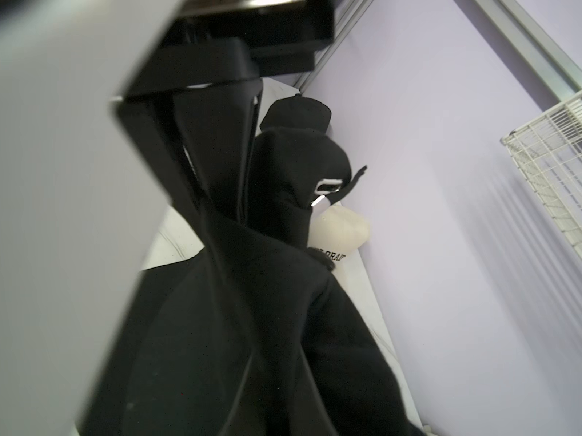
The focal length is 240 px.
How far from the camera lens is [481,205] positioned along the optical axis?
0.429 m

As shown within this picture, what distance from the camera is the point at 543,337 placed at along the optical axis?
374 millimetres

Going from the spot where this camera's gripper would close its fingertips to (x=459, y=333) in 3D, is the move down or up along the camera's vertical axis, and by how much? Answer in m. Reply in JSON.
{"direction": "down", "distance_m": 0.139}

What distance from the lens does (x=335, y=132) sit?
2.196 ft

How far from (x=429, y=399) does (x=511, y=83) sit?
53.0cm

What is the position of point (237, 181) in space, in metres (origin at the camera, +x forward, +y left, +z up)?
(0.087, 0.020, 0.012)

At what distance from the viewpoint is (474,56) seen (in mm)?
435

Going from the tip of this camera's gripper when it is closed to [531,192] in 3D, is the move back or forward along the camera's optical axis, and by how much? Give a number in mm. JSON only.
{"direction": "forward", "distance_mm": 288}

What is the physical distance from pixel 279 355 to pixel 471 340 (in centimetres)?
50.2

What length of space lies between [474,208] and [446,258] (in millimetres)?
94

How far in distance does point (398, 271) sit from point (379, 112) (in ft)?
1.098

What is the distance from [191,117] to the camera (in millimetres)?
69

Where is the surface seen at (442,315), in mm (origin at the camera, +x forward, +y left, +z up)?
(471, -275, -167)

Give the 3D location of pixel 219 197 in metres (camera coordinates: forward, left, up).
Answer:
(0.091, 0.027, 0.007)

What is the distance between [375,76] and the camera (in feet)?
1.905

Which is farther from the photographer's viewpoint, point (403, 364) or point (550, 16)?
point (403, 364)

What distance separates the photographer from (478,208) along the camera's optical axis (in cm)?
43.2

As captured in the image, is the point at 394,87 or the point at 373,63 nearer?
the point at 394,87

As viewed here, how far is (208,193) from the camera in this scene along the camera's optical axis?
90 mm

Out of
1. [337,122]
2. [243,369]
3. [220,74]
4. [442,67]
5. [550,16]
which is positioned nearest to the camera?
[220,74]

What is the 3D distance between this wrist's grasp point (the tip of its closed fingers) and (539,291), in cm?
46.2

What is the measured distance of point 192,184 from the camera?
0.089 meters

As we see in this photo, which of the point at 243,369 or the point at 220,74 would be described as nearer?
the point at 220,74

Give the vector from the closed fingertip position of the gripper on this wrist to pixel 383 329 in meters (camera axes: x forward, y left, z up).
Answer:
(0.418, -0.192, -0.162)

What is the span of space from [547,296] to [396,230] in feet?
0.758

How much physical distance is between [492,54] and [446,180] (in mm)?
197

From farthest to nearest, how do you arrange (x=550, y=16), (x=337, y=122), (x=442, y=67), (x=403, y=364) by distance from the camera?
(x=337, y=122)
(x=403, y=364)
(x=442, y=67)
(x=550, y=16)
